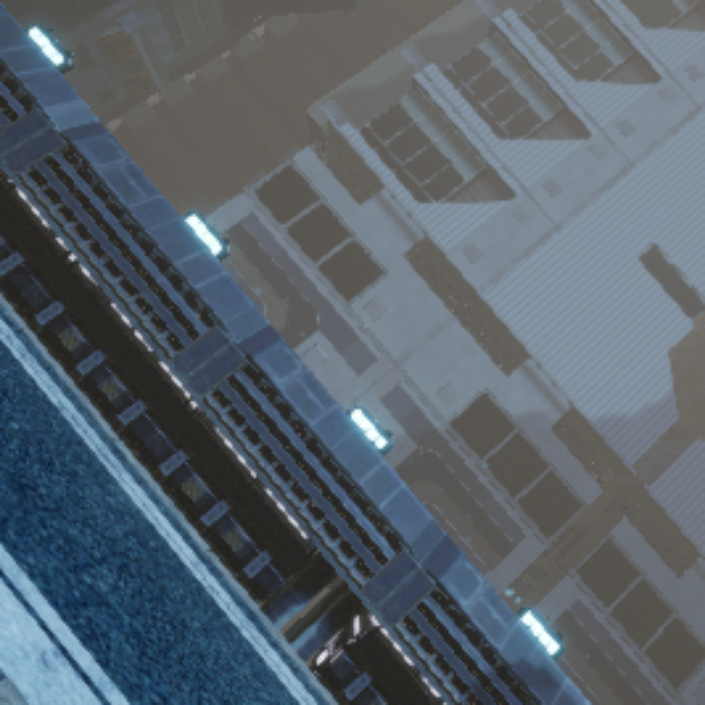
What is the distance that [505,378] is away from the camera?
4424 centimetres

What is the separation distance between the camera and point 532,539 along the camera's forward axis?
4325 centimetres

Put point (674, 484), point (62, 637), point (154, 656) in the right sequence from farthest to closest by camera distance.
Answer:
point (674, 484) → point (154, 656) → point (62, 637)

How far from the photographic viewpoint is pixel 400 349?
4446 centimetres

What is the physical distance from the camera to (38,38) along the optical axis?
21123 millimetres

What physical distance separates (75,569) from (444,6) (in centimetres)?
6564

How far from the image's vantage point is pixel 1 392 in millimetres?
6211

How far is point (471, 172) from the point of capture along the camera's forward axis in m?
46.4

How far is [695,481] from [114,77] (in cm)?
3645

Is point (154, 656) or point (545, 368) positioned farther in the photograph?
point (545, 368)

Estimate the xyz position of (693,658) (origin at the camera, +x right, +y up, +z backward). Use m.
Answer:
(17.56, -15.63, -42.80)

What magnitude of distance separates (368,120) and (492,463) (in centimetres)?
2096

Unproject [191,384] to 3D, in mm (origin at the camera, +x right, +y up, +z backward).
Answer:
(-3043, -520, -18516)

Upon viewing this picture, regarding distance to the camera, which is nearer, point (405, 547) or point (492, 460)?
point (405, 547)

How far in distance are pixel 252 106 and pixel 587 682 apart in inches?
1684

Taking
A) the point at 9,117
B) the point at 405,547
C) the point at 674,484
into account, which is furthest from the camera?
the point at 674,484

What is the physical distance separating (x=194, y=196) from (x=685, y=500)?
126ft

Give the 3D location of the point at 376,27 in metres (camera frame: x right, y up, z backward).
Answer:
(1.87, 24.45, -62.09)

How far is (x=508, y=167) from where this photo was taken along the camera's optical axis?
45.7m

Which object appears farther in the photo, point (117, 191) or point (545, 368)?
point (545, 368)

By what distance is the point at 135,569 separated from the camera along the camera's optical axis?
232 inches

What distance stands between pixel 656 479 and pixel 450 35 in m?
28.8

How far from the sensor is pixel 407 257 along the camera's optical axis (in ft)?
148
